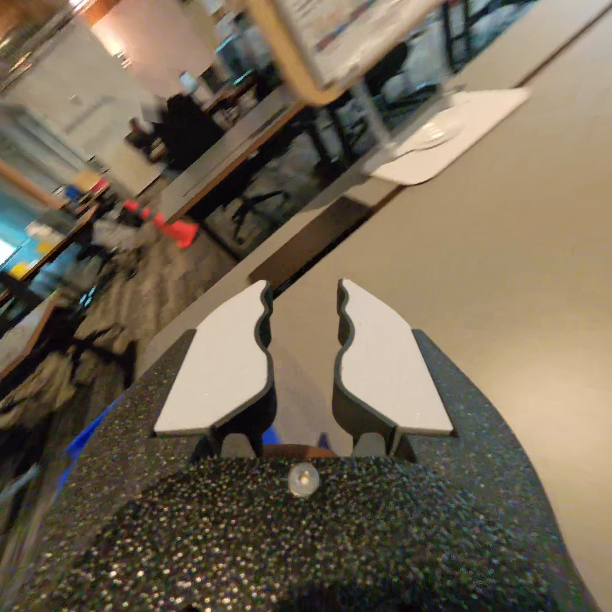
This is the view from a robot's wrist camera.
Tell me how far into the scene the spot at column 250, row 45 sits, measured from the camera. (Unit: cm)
about 174 centimeters
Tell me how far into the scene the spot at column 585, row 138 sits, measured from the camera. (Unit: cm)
about 31 centimeters
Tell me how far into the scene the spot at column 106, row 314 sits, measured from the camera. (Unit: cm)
about 323 centimeters
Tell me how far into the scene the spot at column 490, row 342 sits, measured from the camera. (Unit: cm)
about 24 centimeters
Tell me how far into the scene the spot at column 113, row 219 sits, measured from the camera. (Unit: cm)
about 458 centimeters
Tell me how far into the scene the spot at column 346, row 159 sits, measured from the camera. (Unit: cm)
about 205 centimeters
